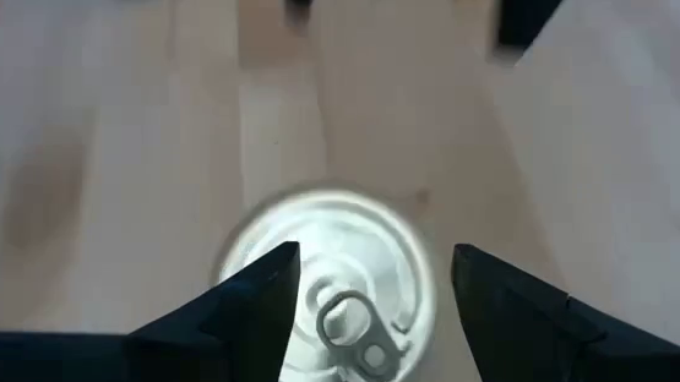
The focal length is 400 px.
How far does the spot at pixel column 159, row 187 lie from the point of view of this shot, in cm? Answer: Depth: 21.8 cm.
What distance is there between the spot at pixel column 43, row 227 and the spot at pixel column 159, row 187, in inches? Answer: I get 2.7 in.
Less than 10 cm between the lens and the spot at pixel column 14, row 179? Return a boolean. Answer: false
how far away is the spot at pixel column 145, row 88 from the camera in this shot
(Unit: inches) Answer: Close to 9.8 in.
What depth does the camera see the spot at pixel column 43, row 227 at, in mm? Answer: The depth is 216 mm.
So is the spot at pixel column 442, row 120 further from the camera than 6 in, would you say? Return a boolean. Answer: true
